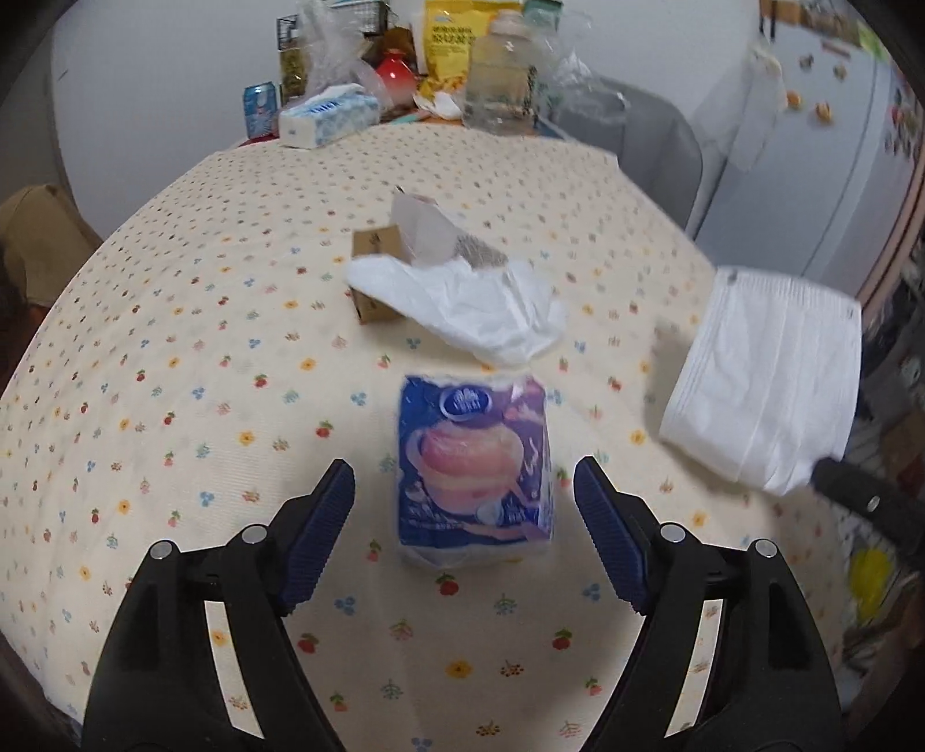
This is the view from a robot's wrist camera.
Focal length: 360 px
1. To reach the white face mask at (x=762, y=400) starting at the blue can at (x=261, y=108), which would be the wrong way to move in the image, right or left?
left
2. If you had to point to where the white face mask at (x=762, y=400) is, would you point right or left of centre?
right
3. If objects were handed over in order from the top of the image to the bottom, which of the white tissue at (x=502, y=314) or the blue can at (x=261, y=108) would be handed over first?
the blue can
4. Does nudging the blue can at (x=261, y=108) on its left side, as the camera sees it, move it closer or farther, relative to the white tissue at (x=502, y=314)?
closer
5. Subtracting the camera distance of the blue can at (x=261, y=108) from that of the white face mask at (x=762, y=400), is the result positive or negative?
negative
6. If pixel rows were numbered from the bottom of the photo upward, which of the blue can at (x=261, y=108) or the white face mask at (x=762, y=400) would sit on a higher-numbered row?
the blue can
